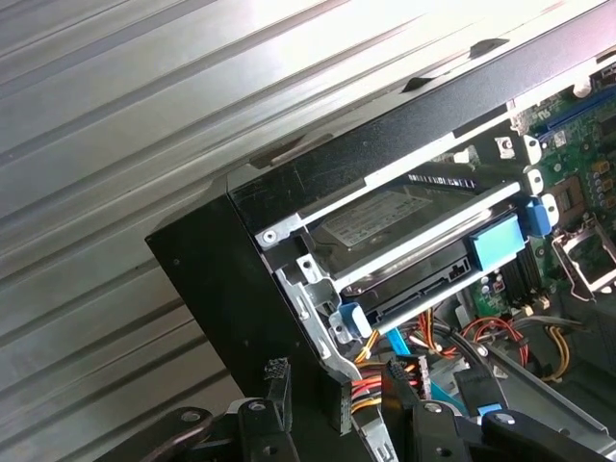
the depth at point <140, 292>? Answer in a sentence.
As far as I can tell, point <140, 292> is 325 mm from the camera.

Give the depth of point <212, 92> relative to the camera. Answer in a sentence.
The picture puts point <212, 92> at a depth of 304 mm.

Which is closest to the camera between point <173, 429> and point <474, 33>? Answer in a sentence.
In the comparison between point <173, 429> and point <474, 33>, the closer to the camera is point <173, 429>.

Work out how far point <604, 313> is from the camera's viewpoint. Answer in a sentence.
The distance between the lens and point <604, 313> is 357 mm.

